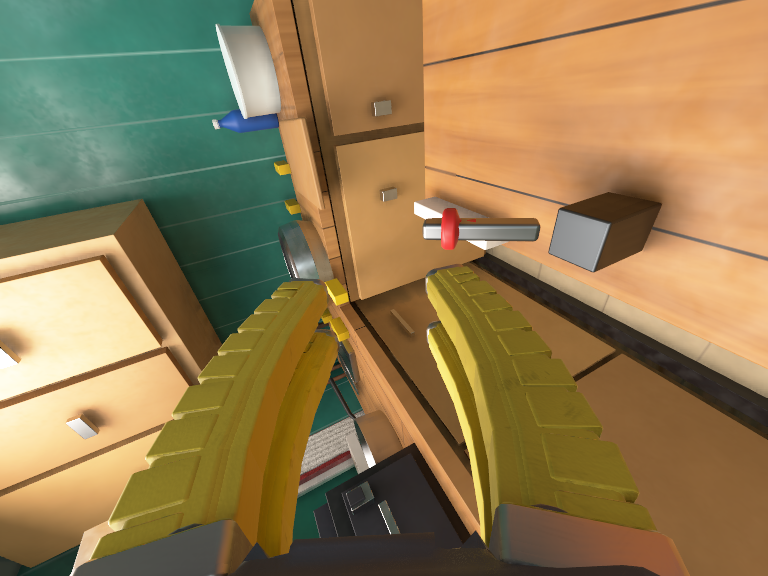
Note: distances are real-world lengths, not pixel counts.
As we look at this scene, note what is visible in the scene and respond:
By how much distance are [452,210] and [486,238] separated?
0.122ft

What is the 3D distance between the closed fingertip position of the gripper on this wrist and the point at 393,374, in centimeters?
87.1

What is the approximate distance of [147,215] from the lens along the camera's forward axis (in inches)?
47.69

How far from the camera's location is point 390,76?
3.113ft

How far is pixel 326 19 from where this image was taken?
2.660 feet

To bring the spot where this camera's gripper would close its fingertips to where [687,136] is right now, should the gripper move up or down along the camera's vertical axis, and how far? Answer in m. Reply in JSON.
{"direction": "up", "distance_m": 0.114}

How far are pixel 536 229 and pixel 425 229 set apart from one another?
8.8 centimetres

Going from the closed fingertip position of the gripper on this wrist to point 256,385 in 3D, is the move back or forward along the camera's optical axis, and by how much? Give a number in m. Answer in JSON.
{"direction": "back", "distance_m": 0.063}

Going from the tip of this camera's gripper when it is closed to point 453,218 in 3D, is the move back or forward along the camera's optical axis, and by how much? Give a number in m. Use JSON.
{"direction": "forward", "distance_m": 0.097}

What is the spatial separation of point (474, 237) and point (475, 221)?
1.3 cm

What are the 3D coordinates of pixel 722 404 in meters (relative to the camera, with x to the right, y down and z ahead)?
(1.053, 0.362, 0.918)

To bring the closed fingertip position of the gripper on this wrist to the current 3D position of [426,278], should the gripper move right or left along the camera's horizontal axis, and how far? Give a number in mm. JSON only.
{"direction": "right", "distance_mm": 22}

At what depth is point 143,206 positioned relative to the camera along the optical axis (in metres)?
1.202

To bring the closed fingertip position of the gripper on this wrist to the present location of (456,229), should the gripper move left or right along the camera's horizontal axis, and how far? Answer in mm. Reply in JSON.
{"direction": "right", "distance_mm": 62}

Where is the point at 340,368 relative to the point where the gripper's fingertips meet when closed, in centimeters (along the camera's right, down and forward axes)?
(-31.1, 56.6, 198.1)

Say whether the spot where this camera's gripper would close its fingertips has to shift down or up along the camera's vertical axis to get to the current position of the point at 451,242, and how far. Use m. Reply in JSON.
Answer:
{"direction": "up", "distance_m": 0.052}

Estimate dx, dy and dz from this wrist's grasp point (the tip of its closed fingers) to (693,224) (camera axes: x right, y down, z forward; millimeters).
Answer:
(217, -58, 59)

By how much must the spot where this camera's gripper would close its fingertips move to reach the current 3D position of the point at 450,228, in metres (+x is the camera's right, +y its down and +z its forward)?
(0.057, -0.063, 0.097)

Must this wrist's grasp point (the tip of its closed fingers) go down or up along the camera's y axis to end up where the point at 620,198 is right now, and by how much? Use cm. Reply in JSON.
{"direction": "up", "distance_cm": 8.4}

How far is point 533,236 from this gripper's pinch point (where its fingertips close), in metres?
0.163
